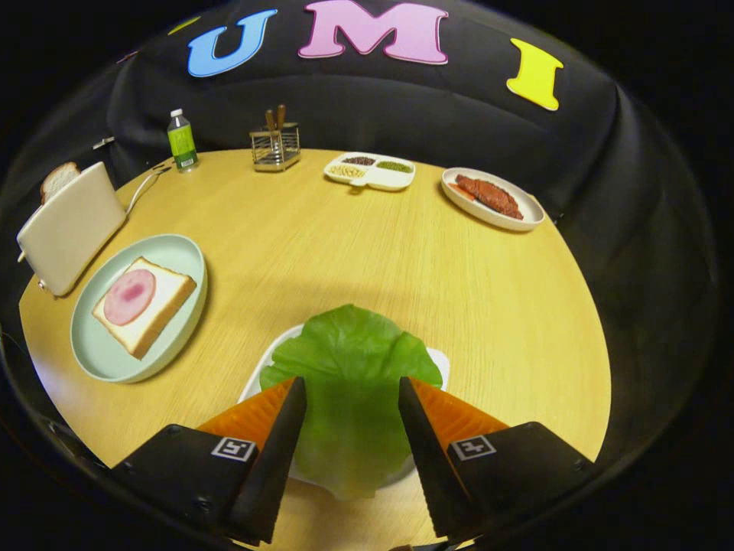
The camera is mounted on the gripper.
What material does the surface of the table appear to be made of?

The table surface appears to be made of light-coloured wood or a wood-effect laminate.

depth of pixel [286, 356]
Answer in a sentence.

I'd say 6.2 inches.

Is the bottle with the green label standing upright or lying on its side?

The bottle with the green label is standing upright.

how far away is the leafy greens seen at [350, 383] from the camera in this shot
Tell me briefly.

Maybe 5.8 inches.

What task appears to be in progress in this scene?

Preparing a sandwich

